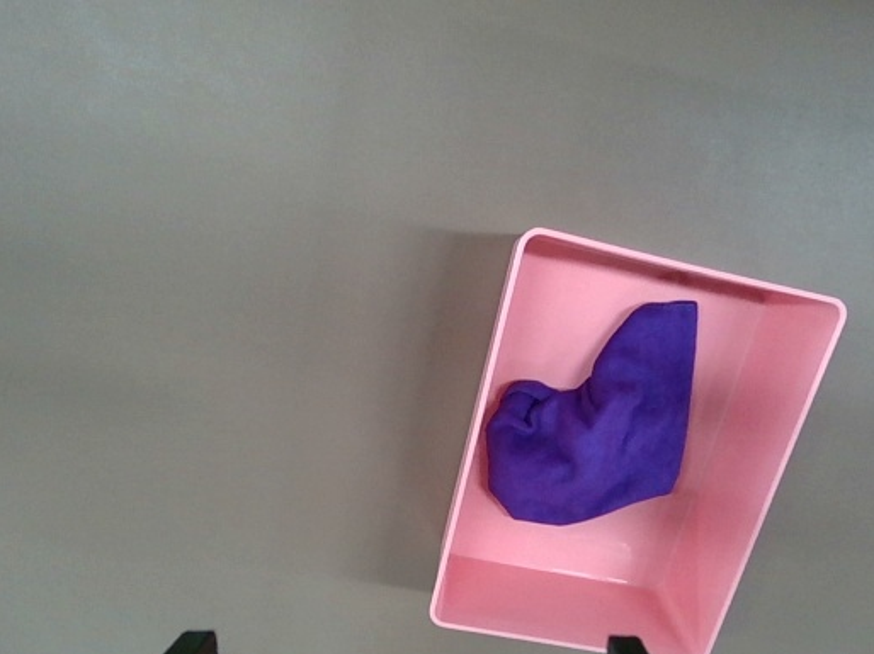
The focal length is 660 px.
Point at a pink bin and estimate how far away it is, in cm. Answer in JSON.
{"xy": [650, 569], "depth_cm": 64.4}
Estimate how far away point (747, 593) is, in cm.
65.6
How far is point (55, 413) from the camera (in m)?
0.570
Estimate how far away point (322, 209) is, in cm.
52.5
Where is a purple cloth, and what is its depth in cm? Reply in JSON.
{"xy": [578, 454], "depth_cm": 56.6}
